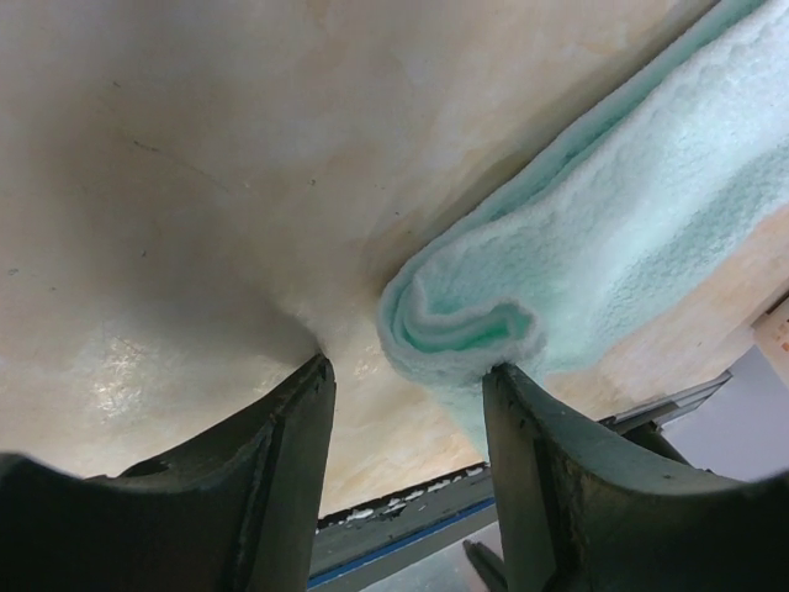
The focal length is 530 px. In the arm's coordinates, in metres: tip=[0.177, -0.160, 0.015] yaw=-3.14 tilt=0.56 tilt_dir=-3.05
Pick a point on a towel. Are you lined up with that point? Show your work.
Towel: at (771, 99)
Spot straight below the gripper: (404, 365)
Offset right in the picture ≈ 0.123 m
Offset up in the picture ≈ 0.050 m
Picture right, in the arm's axes = (cos(yaw), sin(yaw)) = (cos(-3.14), sin(-3.14)) = (-1.000, -0.002)
Picture up, in the arm's axes = (-sin(yaw), cos(yaw)) = (0.002, -1.000)
Move = offset right × picture right + offset up × picture up = 0.123 × (-1.000, -0.002) + 0.050 × (0.002, -1.000) = (-0.123, -0.050) m
New position = tip + move = (0.177, -0.160) + (-0.123, -0.050) = (0.054, -0.210) m
Distance to move = √((-0.123)² + (-0.050)²) = 0.133 m
Lined up (within 0.02 m)? 0.133 ≥ 0.02, so no
